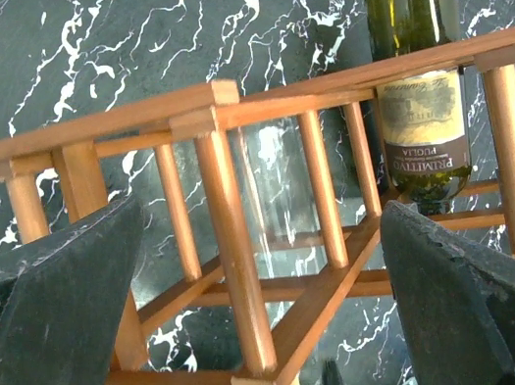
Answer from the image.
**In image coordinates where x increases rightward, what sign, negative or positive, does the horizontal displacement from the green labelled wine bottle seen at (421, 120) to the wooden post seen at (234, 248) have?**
negative

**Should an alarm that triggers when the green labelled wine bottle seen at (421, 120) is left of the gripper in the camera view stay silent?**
yes

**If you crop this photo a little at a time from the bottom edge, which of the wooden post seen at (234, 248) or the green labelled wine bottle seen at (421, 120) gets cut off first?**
the wooden post

